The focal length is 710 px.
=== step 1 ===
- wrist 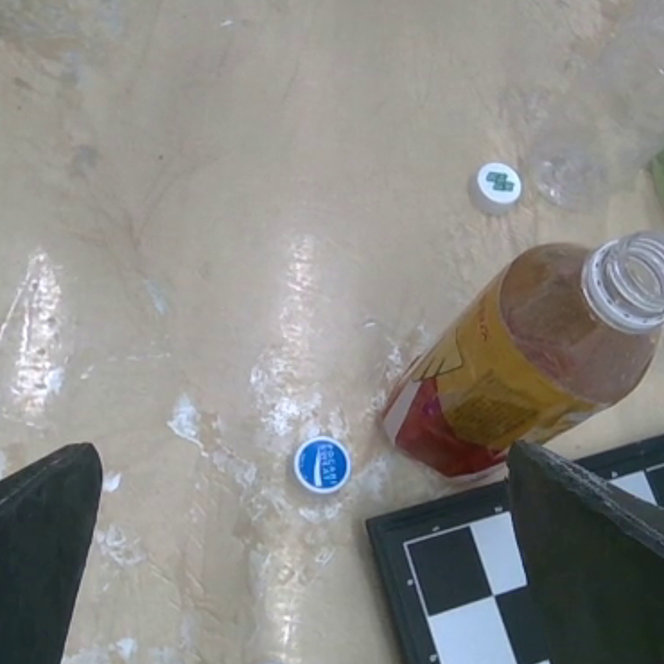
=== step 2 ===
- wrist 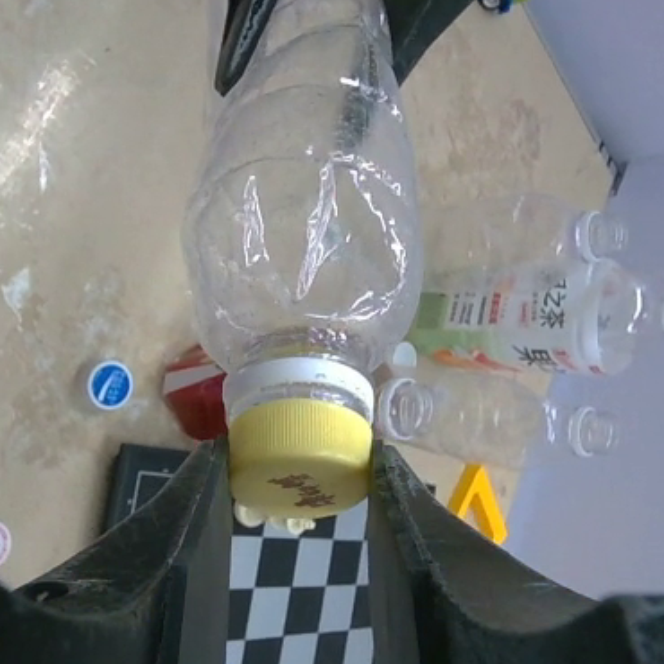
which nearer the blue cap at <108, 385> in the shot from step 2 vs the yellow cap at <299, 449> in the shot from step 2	The yellow cap
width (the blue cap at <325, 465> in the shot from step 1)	2.9 cm
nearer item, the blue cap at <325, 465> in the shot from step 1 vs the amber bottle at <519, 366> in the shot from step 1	The amber bottle
